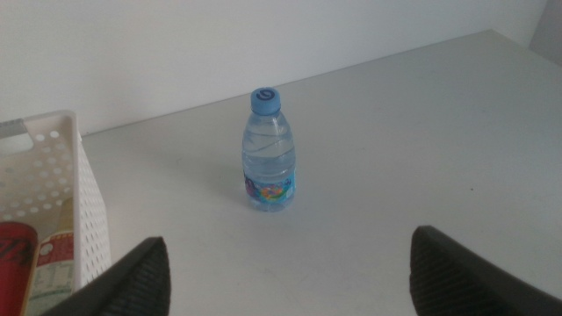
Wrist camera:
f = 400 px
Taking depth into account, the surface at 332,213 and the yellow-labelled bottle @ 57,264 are 29.7 centimeters apart.
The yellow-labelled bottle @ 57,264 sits 36.3 centimeters from the camera.
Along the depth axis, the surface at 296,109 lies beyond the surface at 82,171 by 26.5 centimeters.
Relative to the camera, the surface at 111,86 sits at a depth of 59.1 centimeters.
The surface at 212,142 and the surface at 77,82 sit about 20.6 centimeters from each other.
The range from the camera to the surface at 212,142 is 59.8 centimeters.
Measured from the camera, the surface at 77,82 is 56.6 centimeters away.
